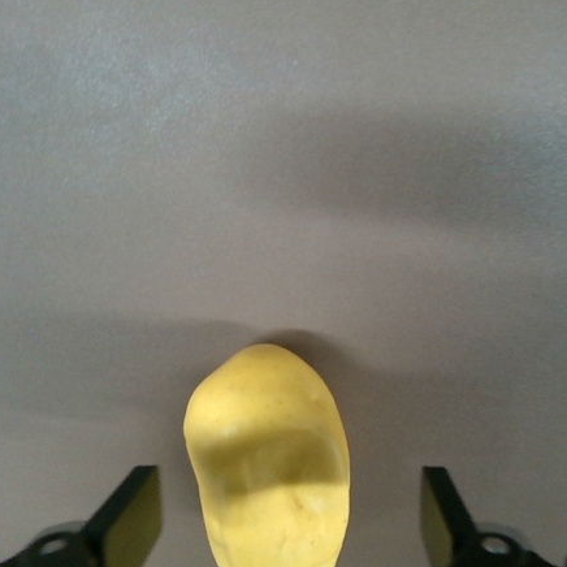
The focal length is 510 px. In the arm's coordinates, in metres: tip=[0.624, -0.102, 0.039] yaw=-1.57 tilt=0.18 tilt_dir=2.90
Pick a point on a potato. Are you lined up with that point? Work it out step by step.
Potato: at (271, 470)
Where the gripper would land: (290, 504)
Offset right in the image ≈ -0.004 m
Offset up in the image ≈ 0.020 m
Image right, in the arm's axes = (cos(yaw), sin(yaw)) = (cos(-1.57), sin(-1.57)) = (0.001, -1.000)
Image up, in the arm's axes = (-sin(yaw), cos(yaw)) = (1.000, 0.001)
Move = offset right × image right + offset up × image up = -0.004 × (0.001, -1.000) + 0.020 × (1.000, 0.001) = (0.020, 0.004) m
New position = tip + move = (0.624, -0.102) + (0.020, 0.004) = (0.644, -0.098) m
Distance to move = √(0.020² + 0.004²) = 0.02040 m
Lined up (within 0.02 m)? 0.02040 ≥ 0.02, so no
